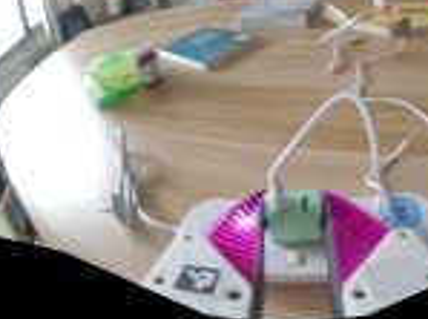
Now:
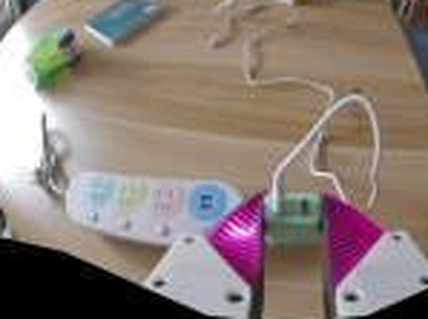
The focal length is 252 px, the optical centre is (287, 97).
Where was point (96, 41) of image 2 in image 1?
[180, 66]
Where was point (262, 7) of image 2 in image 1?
[363, 38]
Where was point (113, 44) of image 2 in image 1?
[205, 69]
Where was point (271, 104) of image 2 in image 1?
[413, 123]
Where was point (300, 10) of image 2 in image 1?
[398, 41]
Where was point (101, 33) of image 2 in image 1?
[187, 58]
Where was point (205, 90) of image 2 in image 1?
[340, 112]
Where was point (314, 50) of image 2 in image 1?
out of view
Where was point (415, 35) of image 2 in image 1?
out of view
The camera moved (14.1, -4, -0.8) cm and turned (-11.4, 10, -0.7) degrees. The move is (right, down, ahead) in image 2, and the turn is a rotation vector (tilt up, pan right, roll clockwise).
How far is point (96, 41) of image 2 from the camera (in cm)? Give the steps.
In image 1: (180, 66)
Lens distortion: too large to triangulate
Depth by eye: about 50.0 cm
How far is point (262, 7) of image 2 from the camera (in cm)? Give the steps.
In image 1: (363, 38)
Lens distortion: too large to triangulate
Depth by eye: about 57.0 cm
